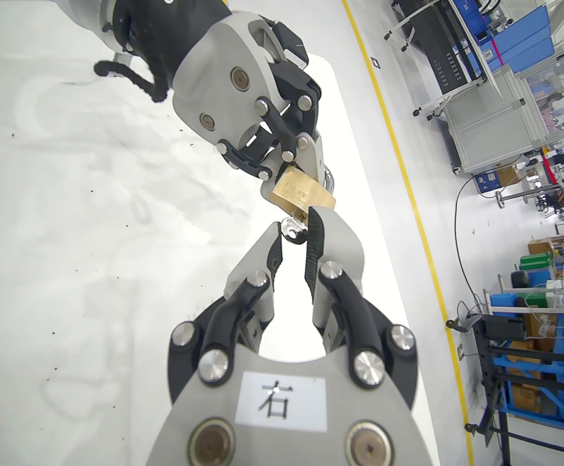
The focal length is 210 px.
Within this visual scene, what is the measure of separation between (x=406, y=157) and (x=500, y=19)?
5630 mm

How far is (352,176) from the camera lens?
433mm

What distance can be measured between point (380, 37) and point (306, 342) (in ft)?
11.335

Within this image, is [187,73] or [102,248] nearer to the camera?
[187,73]

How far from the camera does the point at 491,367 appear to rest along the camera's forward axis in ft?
5.672

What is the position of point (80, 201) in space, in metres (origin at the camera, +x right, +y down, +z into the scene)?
(-0.228, -0.022, 0.211)

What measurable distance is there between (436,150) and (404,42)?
1.725m

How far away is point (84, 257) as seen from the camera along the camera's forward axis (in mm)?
204

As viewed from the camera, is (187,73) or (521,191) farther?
(521,191)

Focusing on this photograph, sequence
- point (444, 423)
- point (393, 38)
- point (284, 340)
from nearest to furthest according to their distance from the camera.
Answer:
point (284, 340) < point (444, 423) < point (393, 38)

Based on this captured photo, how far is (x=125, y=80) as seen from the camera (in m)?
0.257

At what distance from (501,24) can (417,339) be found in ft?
22.806

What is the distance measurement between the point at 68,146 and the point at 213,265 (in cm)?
21.6

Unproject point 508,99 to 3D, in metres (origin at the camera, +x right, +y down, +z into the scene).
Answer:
(2.366, -1.327, 2.083)

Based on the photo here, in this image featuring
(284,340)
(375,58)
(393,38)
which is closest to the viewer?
(284,340)

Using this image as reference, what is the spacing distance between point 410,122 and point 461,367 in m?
2.473

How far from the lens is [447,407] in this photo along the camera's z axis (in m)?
1.564

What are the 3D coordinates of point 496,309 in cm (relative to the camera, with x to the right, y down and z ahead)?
(222.0, 93.3, 212.0)

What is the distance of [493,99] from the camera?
7.188ft

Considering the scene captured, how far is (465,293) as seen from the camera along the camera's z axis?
2.077m

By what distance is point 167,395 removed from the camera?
0.694ft

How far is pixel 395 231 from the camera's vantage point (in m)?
1.721

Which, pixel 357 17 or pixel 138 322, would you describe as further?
pixel 357 17
